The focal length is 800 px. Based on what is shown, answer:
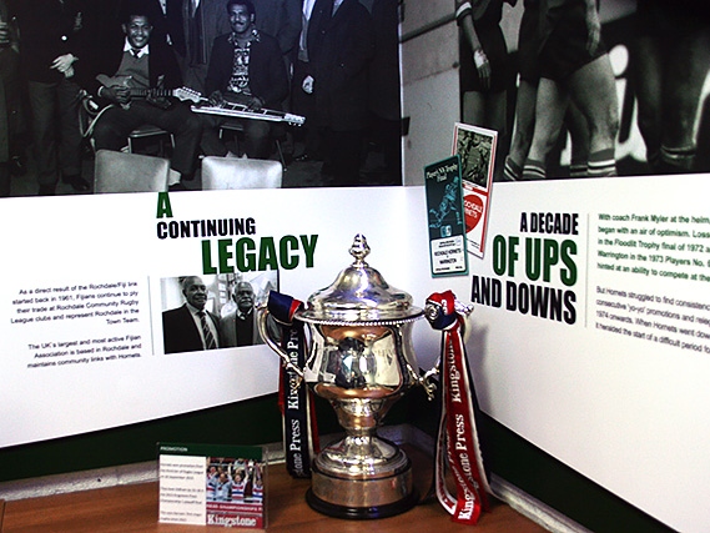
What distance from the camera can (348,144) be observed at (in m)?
1.83

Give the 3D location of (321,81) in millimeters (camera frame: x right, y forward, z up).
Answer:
(-75, 1803, 414)

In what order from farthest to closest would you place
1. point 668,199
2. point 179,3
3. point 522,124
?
point 179,3, point 522,124, point 668,199

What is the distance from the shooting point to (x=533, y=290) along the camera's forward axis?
4.63 ft

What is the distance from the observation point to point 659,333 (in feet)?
3.70

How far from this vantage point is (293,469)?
172cm

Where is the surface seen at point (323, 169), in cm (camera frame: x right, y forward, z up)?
(-7, 182, 22)

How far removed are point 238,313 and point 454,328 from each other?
53 cm

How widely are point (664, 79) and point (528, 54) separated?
1.15ft

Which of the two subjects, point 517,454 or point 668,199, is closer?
point 668,199

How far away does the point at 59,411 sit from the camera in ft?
5.41

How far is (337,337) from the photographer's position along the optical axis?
1.48m

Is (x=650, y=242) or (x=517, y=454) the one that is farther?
(x=517, y=454)

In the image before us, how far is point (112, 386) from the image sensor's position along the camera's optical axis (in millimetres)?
1676

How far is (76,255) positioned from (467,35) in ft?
2.93

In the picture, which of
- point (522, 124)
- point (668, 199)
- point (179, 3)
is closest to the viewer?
point (668, 199)

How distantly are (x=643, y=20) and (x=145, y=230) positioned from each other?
1.05 m

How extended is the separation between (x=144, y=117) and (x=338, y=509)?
0.88m

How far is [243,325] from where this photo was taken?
1.78 m

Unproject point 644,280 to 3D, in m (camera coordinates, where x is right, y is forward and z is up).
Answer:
(0.41, 1.15, -0.02)

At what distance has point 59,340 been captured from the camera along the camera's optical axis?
5.35ft

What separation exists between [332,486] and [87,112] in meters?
0.88

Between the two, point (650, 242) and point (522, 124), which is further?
point (522, 124)
